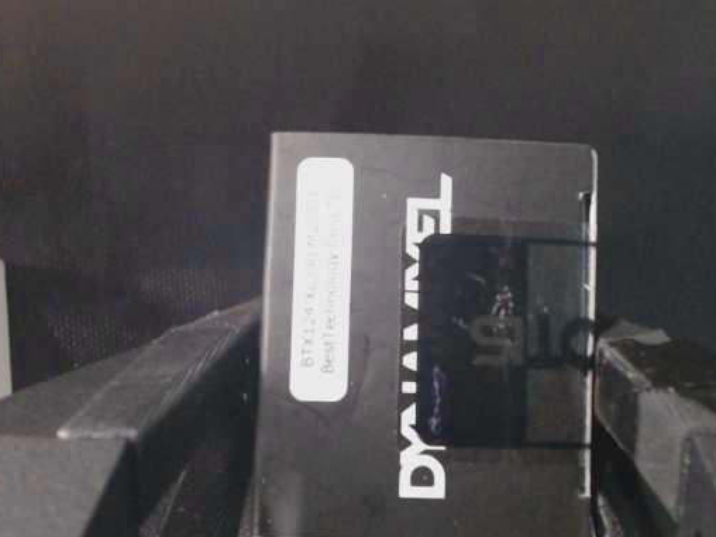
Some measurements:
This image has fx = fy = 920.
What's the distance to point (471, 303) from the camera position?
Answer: ~13 cm.
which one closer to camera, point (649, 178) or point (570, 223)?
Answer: Point (570, 223).
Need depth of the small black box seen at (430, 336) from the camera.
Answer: ~13 cm.
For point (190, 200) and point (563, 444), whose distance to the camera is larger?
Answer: Point (190, 200).
